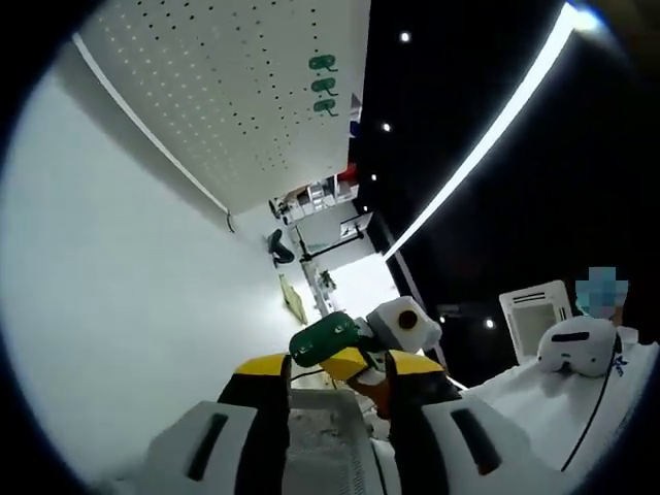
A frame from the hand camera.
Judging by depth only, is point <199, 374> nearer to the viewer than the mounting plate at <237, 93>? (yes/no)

Yes

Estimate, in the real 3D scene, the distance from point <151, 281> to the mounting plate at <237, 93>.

30.2 cm

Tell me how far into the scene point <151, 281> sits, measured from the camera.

18.9 cm

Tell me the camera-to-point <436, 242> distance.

366.4 cm

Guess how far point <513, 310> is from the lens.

173.1 cm

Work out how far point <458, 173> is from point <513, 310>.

161.1 cm

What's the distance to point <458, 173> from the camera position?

191.6 cm

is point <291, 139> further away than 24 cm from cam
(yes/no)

Yes

